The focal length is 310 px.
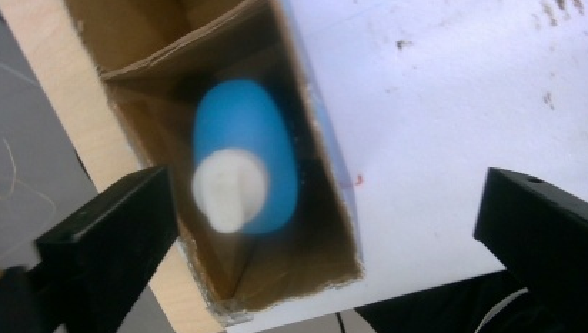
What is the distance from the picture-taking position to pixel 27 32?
336 mm

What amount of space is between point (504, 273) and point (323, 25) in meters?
0.43

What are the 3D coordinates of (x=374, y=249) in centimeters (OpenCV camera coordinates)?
(8.8, 9.1, 33.9)

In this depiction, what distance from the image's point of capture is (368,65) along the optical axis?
0.963 ft

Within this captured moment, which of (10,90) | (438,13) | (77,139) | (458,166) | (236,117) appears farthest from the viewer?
(10,90)

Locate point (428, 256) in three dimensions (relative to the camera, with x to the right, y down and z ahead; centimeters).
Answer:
(14.6, 9.7, 33.4)

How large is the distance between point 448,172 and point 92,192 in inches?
49.35

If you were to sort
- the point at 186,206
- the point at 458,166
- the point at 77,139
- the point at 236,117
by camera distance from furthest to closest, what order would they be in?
the point at 77,139, the point at 458,166, the point at 186,206, the point at 236,117

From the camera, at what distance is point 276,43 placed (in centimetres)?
29.2

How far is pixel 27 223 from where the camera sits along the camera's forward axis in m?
1.23

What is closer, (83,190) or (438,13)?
(438,13)

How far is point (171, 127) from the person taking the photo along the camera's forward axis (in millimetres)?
196

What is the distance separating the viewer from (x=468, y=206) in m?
0.32

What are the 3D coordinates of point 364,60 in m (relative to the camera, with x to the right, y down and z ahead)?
(0.067, -0.100, 0.293)

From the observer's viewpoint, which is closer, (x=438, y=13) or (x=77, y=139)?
(x=438, y=13)

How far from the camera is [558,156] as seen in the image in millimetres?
294

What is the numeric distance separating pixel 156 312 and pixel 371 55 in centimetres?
136.0

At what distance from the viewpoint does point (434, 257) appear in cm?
33.4

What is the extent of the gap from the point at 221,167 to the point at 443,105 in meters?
0.25

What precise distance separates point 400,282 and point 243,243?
0.20 m

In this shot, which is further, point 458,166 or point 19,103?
point 19,103

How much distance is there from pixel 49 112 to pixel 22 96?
0.11 m

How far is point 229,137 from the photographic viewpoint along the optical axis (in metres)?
0.16
